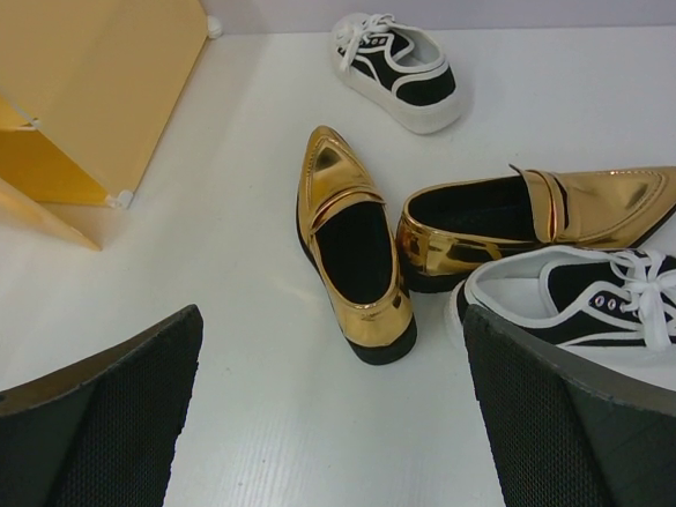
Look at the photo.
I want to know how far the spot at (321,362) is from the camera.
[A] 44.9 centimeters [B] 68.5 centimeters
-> A
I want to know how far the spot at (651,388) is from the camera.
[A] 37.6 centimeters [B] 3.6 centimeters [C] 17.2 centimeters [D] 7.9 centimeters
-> D
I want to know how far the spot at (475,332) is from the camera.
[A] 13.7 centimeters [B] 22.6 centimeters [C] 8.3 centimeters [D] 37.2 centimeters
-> A
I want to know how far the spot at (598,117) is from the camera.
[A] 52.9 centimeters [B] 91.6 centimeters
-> A
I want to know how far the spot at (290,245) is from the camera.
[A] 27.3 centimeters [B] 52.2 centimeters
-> B
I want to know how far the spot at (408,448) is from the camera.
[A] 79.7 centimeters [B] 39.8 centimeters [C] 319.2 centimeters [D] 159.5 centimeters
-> B
